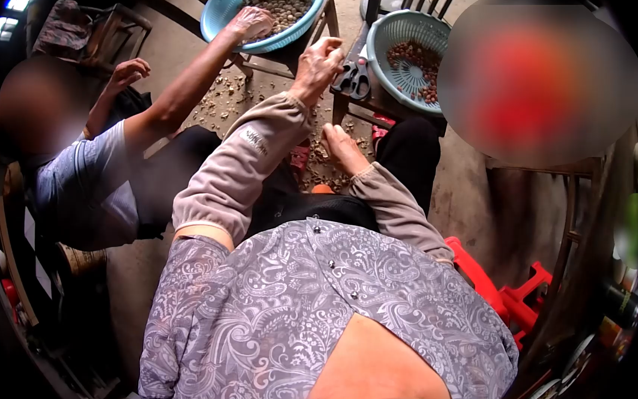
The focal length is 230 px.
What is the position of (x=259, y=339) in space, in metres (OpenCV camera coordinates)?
(-0.049, 0.118, 0.165)

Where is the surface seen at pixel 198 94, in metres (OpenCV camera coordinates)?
(-0.234, -0.207, 0.376)

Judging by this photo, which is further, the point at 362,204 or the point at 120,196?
the point at 120,196

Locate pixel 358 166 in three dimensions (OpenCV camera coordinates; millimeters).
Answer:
(75, -63, 437)

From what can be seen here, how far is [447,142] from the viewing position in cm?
82.1

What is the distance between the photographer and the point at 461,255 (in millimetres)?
741

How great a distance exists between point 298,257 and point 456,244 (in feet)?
2.72

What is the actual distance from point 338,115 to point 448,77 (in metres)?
0.52

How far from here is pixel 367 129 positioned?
0.87m

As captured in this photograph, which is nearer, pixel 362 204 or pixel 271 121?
pixel 271 121

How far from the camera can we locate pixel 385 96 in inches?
20.46

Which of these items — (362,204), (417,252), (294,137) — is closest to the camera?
(417,252)

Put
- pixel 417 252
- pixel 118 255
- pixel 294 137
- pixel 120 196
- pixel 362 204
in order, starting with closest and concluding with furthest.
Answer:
1. pixel 417 252
2. pixel 294 137
3. pixel 362 204
4. pixel 120 196
5. pixel 118 255

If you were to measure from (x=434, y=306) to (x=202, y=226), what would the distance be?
287mm

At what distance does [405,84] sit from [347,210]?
0.36 m

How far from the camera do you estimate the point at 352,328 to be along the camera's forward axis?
0.19 meters

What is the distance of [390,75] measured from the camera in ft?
1.65

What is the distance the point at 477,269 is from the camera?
630 millimetres

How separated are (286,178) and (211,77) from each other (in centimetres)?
27.5

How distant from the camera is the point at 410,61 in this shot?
0.49 metres

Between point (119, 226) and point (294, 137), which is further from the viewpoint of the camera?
point (119, 226)

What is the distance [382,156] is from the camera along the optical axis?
455mm

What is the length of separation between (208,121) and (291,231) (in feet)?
2.78
